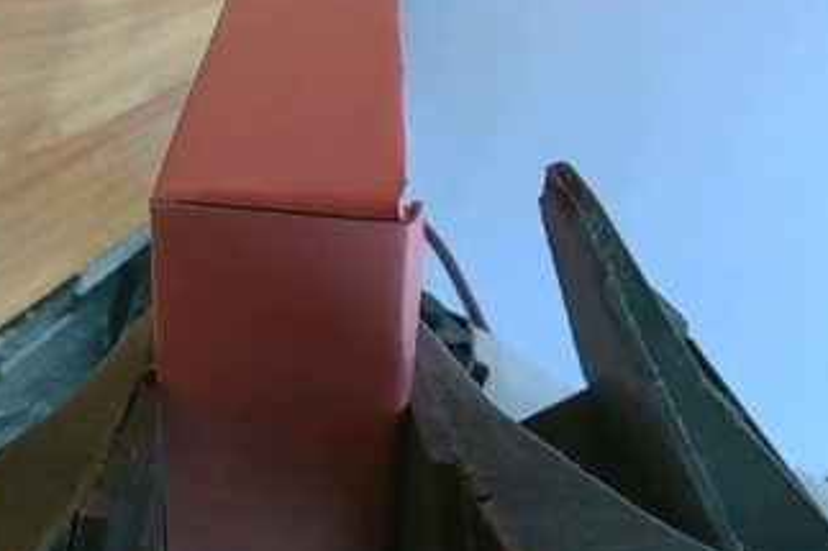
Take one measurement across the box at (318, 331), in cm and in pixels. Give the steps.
Actual size ≈ 2.7 cm
Edges: (157, 331), (416, 331)
Apparent size = 416 - 157 = 259 px
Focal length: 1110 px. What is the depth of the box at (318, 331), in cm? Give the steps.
Depth = focal length * actual size / apparent size = 1110 * 2.7 / 259 = 11.6 cm
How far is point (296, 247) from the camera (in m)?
0.107
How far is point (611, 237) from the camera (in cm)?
18.2
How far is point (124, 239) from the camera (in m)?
0.460
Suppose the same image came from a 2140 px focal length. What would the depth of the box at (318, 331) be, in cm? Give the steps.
Depth = focal length * actual size / apparent size = 2140 * 2.7 / 259 = 22.3 cm
